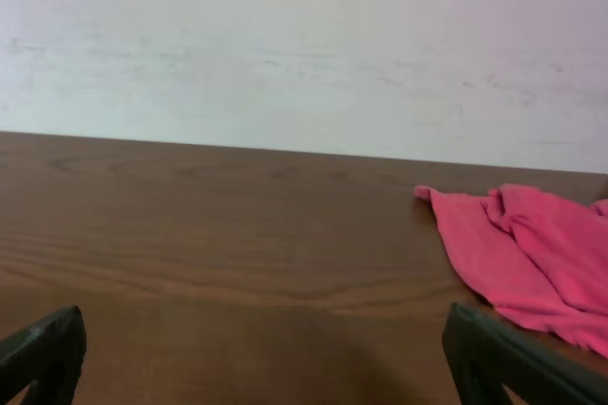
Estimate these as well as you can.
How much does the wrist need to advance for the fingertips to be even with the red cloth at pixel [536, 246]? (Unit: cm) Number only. 27.9
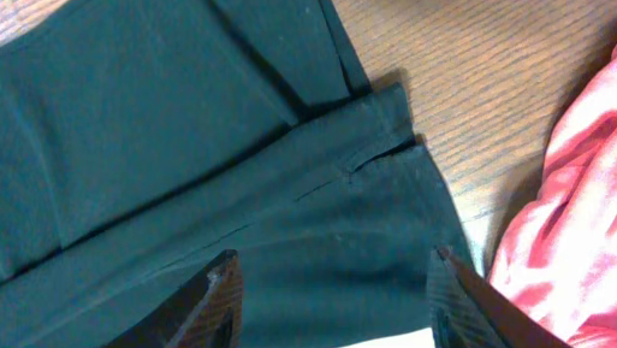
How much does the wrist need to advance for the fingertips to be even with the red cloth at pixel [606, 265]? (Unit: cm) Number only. 9.3
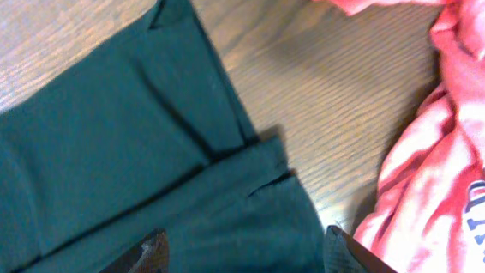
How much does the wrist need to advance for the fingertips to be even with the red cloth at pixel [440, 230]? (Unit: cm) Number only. 9.7
